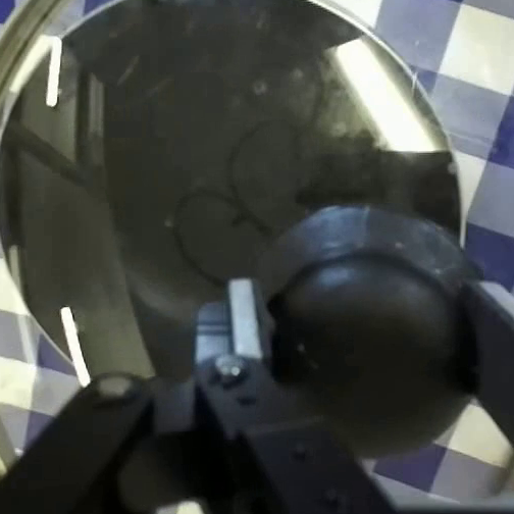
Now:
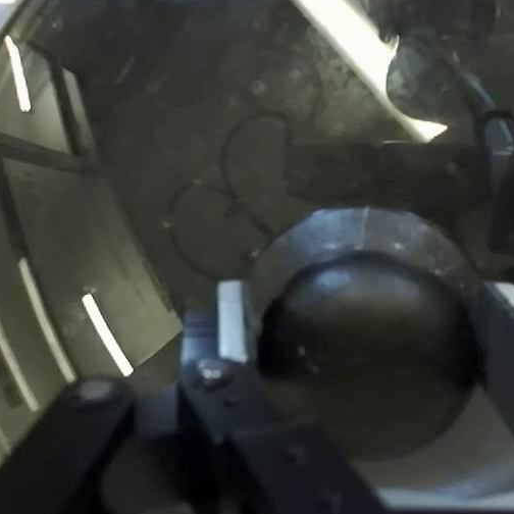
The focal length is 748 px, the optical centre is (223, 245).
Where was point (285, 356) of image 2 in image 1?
moved
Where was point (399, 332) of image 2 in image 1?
moved
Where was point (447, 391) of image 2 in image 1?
moved
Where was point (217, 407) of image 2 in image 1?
on the gripper
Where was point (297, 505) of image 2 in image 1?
on the gripper
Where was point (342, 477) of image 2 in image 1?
on the gripper
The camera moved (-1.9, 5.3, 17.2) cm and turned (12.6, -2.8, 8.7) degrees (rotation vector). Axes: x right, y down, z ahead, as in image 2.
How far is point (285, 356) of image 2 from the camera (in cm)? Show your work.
Match in image 1: it moved, so can't triangulate
Depth: about 15.9 cm
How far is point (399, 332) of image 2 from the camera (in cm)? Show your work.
Match in image 1: it moved, so can't triangulate
Depth: about 15.7 cm
